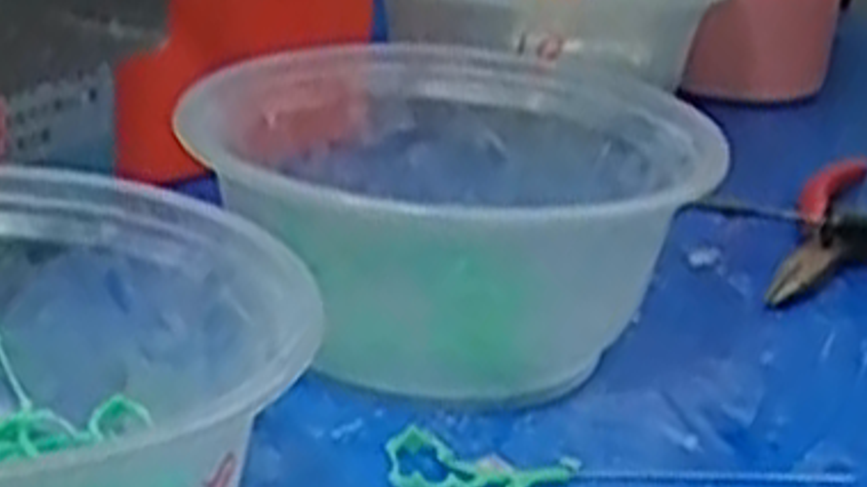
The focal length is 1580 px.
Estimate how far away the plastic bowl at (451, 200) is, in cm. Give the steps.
Opposite edges: (172, 113), (719, 186)
True size ≈ 14.7 cm
Size in pixels = sqrt((719 - 172)^2 + (186 - 113)^2) = 552 px
Depth = focal length * true size / size in pixels = 1580 * 14.7 / 552 = 42.1 cm
